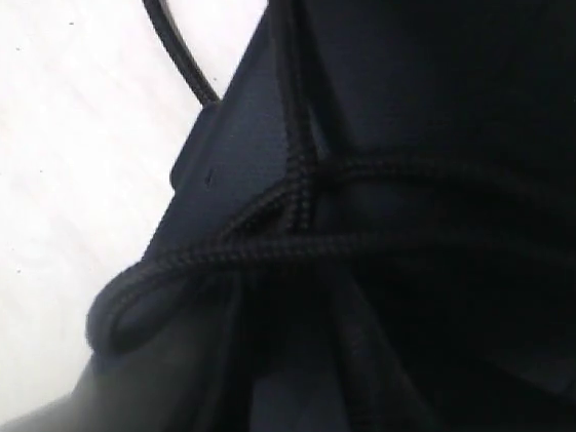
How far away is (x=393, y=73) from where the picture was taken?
117 mm

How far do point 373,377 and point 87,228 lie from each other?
183mm

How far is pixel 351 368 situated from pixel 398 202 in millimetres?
38

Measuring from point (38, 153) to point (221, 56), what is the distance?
10.7cm

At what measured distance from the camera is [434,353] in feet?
0.250

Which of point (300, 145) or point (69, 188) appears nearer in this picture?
point (300, 145)

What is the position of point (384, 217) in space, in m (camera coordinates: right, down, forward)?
(0.022, 0.000, 0.117)

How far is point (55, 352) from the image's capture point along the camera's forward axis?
25.4cm

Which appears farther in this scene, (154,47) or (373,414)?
(154,47)

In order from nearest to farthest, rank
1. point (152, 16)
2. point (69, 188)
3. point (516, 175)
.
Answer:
point (516, 175)
point (152, 16)
point (69, 188)

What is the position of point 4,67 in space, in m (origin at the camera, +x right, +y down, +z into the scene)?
(-0.136, -0.071, 0.240)

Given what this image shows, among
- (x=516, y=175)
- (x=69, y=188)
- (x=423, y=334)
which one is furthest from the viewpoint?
(x=69, y=188)

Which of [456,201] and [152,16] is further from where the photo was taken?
[152,16]

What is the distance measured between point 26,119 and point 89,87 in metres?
0.041

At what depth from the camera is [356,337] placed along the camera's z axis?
0.099 meters

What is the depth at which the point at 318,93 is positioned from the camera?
4.83 inches

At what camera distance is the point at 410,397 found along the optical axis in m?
0.065

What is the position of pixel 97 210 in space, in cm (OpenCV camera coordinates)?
(-8.7, -0.2, 23.2)

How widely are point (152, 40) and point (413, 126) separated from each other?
13.6 centimetres

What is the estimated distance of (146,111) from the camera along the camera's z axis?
215 millimetres

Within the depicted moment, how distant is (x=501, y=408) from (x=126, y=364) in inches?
1.97

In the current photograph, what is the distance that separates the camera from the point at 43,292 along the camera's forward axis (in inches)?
9.88

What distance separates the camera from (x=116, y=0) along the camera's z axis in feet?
0.694
